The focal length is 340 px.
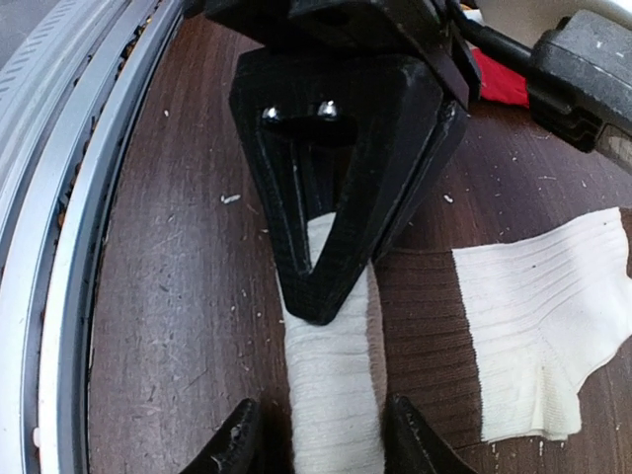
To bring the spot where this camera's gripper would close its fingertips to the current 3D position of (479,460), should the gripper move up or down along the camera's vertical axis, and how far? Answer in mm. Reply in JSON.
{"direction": "down", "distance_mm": 34}

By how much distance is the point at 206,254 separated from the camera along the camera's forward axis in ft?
0.40

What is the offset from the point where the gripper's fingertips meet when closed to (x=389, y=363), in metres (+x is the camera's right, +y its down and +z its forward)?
(0.024, -0.007, 0.023)

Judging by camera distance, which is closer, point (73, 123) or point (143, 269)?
point (143, 269)

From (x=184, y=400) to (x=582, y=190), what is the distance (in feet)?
0.85

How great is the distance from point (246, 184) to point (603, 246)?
0.21 m

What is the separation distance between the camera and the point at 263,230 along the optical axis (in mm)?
131

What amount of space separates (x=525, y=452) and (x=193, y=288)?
154 millimetres

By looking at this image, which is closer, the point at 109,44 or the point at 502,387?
the point at 502,387

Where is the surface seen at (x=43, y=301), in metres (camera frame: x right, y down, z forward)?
(-0.111, 0.027, 0.101)

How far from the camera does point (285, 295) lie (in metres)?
0.10

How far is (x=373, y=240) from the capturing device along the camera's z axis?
3.66 inches

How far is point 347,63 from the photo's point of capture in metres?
0.08

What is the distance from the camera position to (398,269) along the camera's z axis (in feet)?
0.44

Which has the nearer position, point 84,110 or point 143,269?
point 143,269

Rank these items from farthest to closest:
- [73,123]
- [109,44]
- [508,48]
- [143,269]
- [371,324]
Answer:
[109,44], [73,123], [143,269], [371,324], [508,48]

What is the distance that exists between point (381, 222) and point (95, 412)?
11.7cm

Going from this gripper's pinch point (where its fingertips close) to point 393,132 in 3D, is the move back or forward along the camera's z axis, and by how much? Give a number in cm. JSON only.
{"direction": "back", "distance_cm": 1.7}

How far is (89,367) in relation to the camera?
0.10 meters

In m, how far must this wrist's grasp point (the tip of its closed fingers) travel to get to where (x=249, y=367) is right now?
0.03

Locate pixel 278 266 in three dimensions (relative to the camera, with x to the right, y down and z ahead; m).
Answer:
(-0.013, 0.010, 0.104)

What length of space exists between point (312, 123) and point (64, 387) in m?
0.13

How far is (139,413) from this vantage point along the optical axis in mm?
93

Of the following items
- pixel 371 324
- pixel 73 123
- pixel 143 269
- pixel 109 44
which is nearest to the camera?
pixel 371 324

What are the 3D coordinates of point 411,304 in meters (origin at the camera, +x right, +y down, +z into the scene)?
(0.036, 0.028, 0.128)

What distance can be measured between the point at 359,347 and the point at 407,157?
54 millimetres

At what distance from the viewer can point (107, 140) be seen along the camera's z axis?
139 millimetres
